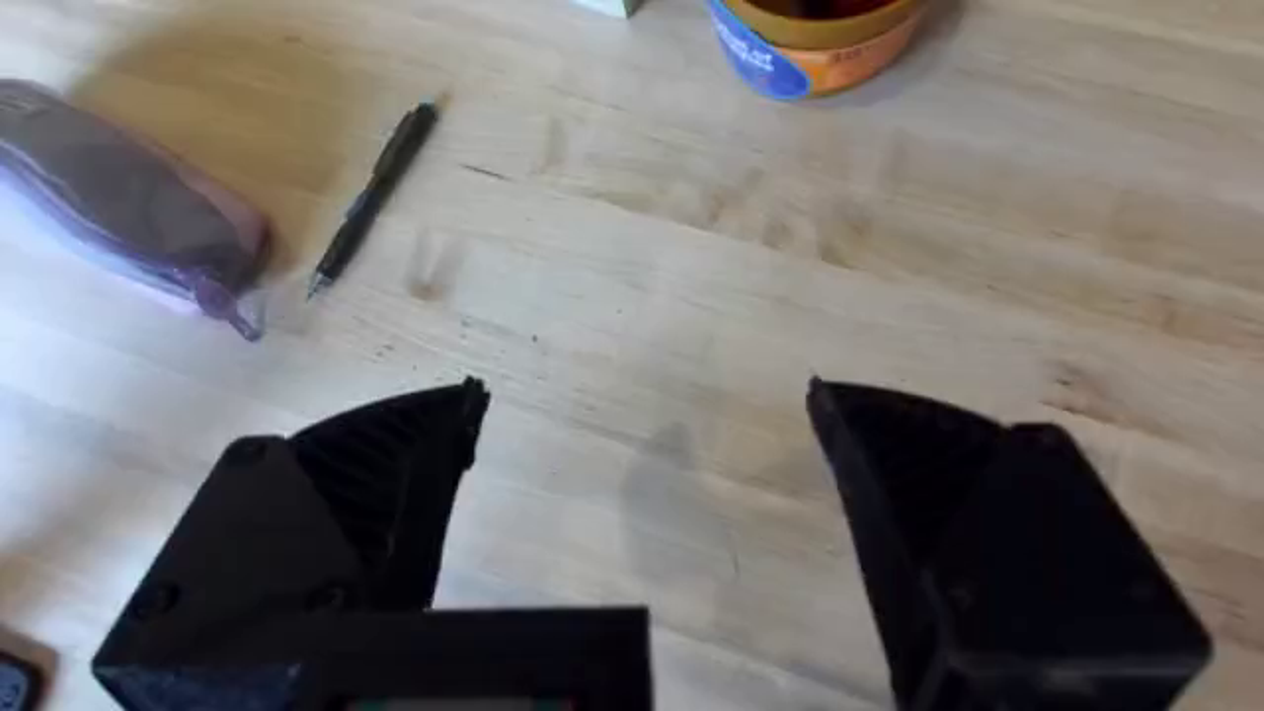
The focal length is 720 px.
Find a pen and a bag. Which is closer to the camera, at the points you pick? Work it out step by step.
Pen: at (372, 196), depth ≈ 46.2 cm
Bag: at (129, 198), depth ≈ 40.2 cm
Compare the depths: 40.2 < 46.2
Answer: bag
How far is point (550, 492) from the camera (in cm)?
42.0
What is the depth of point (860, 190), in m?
0.428
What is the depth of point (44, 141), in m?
0.402
